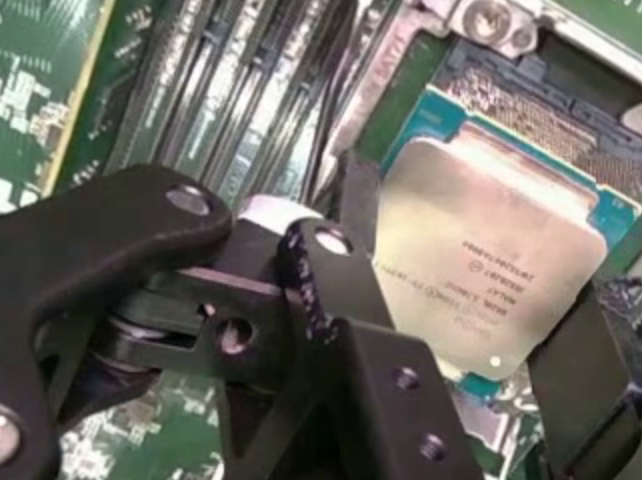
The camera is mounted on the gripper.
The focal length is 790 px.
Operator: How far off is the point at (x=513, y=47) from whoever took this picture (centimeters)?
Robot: 14.9
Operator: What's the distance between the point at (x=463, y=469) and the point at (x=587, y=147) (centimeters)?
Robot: 9.9
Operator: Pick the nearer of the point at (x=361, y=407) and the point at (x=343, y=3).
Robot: point at (x=361, y=407)
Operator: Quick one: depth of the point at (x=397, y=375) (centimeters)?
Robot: 8.5
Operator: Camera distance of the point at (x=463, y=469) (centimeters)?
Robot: 7.5
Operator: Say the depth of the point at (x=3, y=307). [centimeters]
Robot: 7.6
